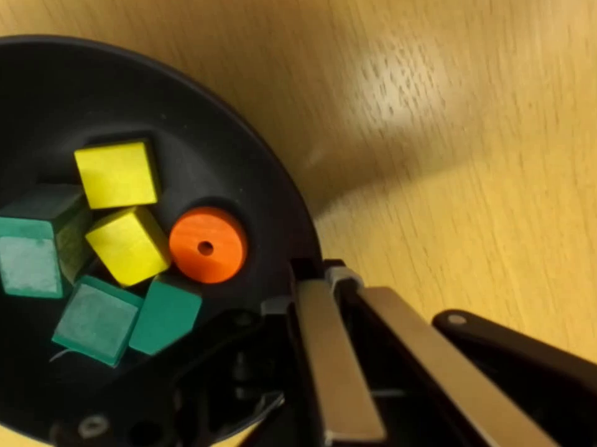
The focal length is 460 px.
the disc at pixel x=208, y=265 width estimate: 3.7 cm
the disc at pixel x=208, y=265 z-depth: 21.3 cm
